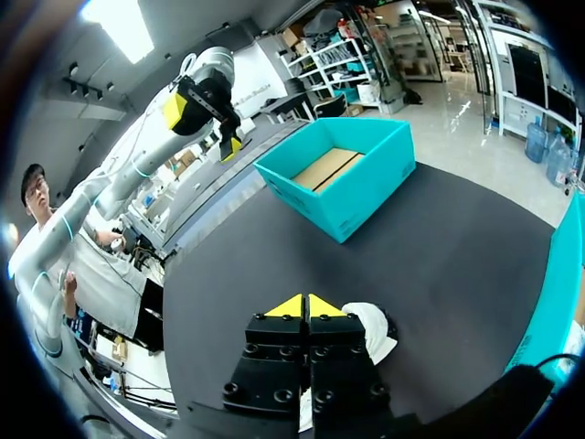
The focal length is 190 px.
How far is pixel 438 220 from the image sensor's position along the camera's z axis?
1.066 feet

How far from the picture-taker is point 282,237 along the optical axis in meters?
0.50

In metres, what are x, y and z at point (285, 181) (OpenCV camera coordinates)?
(-0.046, -0.092, 0.399)

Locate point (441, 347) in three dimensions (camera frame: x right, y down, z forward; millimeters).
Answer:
(199, 181, 187)

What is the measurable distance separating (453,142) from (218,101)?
230.2 cm

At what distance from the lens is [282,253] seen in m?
0.46

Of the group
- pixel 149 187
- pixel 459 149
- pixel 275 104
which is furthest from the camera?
pixel 275 104

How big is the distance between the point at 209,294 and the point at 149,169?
39.8 cm

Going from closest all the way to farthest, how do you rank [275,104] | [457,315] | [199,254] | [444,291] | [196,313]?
[457,315], [444,291], [196,313], [199,254], [275,104]

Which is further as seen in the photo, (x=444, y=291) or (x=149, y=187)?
(x=149, y=187)

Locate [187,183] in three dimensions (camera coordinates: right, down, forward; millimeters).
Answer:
(-1351, -472, 1841)

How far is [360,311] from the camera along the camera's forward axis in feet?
0.63

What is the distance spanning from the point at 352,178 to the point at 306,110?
133.58 inches

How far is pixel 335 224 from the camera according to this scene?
363 millimetres

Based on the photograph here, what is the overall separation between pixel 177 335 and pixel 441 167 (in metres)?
2.11

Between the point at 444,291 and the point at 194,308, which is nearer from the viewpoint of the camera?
the point at 444,291

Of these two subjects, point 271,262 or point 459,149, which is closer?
point 271,262

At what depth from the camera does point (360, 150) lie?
0.59m

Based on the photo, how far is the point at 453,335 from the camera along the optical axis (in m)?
0.19

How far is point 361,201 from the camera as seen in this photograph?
1.230 feet

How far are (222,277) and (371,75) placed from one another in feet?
10.86

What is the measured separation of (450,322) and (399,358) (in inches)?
3.73

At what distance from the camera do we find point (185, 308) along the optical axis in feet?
1.64
